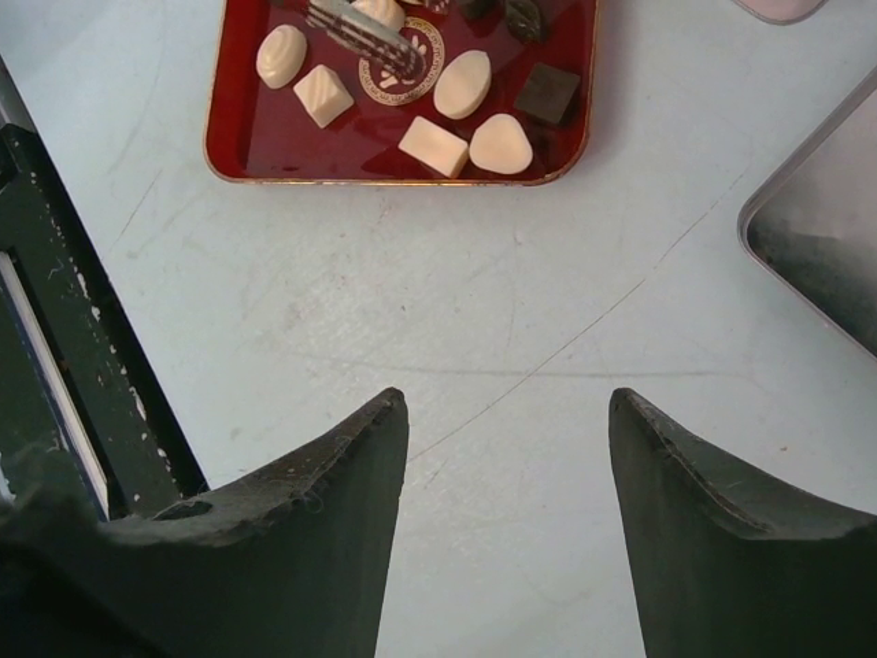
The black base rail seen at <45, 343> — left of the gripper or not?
yes
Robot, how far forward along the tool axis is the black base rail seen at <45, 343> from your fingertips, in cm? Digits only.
17
